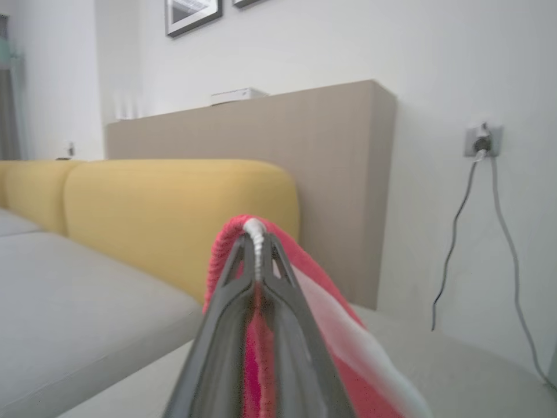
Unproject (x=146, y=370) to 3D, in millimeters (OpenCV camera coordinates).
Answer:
(-196, 241, 393)

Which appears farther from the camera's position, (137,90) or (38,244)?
(137,90)

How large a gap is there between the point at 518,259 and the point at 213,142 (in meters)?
1.06

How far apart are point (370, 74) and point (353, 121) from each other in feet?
1.07

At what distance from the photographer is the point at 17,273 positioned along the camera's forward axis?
0.69 m

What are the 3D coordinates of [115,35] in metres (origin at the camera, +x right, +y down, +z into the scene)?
(-0.962, -1.031, 1.609)

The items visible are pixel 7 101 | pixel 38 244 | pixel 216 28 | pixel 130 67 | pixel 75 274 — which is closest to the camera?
pixel 75 274

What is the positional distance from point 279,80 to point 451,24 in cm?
61.5

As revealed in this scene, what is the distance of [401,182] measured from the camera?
3.195 ft

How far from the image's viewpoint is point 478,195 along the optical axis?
2.807 feet

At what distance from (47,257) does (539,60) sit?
5.037 feet

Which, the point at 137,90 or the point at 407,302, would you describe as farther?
the point at 137,90

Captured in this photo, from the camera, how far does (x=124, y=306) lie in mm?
590

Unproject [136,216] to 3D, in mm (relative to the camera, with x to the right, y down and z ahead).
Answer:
(-473, 25, 906)

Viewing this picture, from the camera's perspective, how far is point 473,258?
87.8 centimetres

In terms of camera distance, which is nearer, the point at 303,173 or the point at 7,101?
the point at 303,173

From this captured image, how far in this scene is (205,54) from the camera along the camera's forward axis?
144.0 cm

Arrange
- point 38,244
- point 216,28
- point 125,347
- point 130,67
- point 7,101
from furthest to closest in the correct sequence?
point 7,101, point 130,67, point 216,28, point 38,244, point 125,347

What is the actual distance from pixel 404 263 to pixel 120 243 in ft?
3.32

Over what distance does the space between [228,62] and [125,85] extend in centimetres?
77.4

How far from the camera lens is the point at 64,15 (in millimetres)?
1745

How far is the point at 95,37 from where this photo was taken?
5.020 ft

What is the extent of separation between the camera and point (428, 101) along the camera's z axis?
912mm
